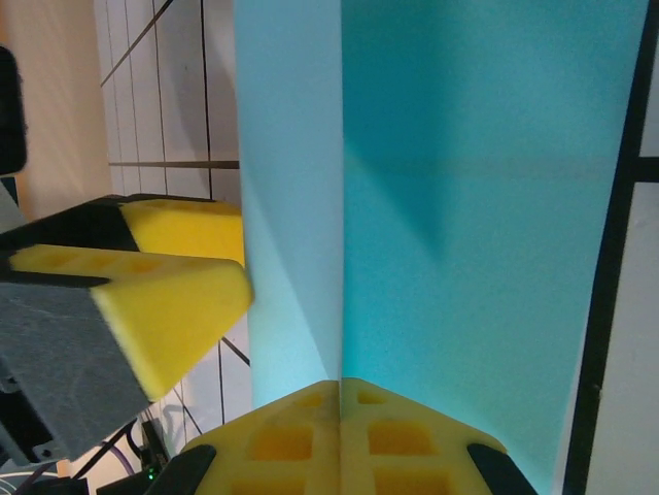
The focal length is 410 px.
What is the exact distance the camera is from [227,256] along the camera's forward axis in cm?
16.7

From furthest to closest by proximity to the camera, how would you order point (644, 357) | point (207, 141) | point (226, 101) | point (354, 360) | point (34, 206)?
point (34, 206) > point (207, 141) > point (226, 101) > point (354, 360) > point (644, 357)

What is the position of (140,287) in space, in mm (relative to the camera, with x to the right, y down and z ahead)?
(-47, 9, 101)

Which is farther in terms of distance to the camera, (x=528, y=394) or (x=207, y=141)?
(x=207, y=141)

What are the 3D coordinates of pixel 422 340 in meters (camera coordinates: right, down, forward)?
(0.025, 0.024, 0.108)

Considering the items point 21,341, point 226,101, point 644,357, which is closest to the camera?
point 644,357

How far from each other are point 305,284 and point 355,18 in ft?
0.250

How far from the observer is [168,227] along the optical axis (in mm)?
163

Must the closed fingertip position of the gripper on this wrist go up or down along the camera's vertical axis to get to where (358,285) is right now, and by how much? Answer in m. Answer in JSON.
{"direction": "up", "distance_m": 0.024}

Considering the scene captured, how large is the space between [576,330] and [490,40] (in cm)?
5.9

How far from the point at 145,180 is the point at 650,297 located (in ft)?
1.251

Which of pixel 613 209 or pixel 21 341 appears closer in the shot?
pixel 613 209

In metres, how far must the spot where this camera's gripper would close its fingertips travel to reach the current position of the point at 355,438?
0.028

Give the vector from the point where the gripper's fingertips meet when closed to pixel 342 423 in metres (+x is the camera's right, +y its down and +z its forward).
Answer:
(0.000, -0.005, -0.023)

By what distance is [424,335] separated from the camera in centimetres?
10.7

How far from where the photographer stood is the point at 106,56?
1.536 feet

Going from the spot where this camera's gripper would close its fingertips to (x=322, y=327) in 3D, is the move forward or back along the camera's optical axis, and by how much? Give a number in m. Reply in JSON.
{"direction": "forward", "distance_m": 0.018}

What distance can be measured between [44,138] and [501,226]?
2.225 feet

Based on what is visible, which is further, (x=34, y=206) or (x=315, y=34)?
(x=34, y=206)

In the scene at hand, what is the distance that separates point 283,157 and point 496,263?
0.063 meters

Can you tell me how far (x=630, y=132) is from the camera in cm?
6.5

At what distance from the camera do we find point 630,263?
67 millimetres

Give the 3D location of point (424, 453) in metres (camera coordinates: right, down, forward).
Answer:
(0.016, 0.034, 0.068)

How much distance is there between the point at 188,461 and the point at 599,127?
0.085 m

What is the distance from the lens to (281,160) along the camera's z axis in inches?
4.51

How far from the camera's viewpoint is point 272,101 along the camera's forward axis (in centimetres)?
11.5

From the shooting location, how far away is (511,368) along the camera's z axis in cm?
8.7
